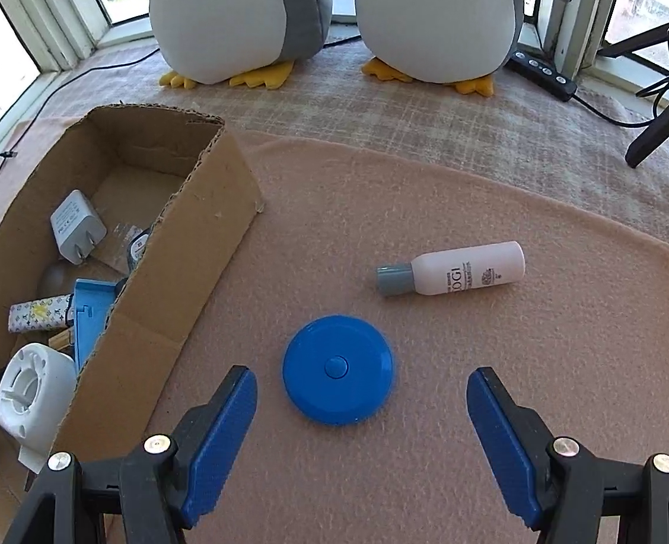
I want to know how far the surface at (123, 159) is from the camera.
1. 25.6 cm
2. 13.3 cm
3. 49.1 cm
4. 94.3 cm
1
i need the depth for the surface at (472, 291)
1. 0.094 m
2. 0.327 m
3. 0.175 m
3
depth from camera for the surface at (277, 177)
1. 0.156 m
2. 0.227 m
2
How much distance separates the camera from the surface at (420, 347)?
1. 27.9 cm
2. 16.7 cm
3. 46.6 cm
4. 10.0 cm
2
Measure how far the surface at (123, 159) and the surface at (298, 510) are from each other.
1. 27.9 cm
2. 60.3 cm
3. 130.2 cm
1
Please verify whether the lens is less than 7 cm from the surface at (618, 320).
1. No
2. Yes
1
